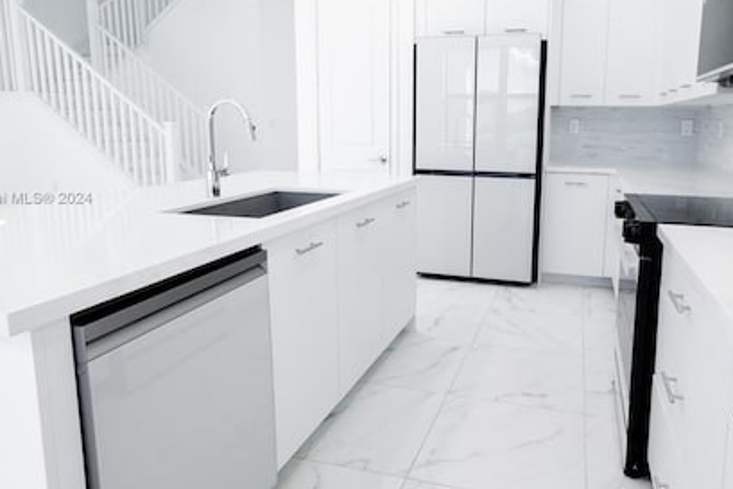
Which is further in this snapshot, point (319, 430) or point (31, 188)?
point (31, 188)

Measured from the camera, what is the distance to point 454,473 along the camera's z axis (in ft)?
5.89

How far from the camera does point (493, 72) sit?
329cm

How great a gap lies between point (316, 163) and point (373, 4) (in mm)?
1224

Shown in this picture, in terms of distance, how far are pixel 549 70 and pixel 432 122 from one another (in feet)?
2.82

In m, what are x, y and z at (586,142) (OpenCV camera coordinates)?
(1.69, -0.78, 3.74)

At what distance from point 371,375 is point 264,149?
5138mm

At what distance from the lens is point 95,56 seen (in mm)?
6715

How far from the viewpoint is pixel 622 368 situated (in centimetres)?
188

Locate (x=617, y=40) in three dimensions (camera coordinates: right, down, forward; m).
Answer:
(1.72, -1.40, 3.28)

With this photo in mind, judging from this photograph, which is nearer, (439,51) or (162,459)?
(162,459)

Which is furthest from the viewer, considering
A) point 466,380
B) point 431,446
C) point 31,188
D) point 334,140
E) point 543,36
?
point 31,188

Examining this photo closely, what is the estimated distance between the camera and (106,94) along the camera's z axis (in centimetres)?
579

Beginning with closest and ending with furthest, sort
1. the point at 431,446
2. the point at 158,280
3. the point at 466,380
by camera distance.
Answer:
1. the point at 158,280
2. the point at 431,446
3. the point at 466,380

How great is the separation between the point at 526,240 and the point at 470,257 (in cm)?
40

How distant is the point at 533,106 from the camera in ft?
10.6

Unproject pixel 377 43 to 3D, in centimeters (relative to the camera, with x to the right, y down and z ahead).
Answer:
(9, -142, 359)

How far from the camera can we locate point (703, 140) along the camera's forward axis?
131 inches

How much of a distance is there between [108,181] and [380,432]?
14.7 ft

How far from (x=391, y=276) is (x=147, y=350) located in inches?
59.0

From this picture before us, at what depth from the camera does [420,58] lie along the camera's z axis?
3451mm

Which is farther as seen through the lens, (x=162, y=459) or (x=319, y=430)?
(x=319, y=430)

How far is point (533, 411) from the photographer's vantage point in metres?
2.13
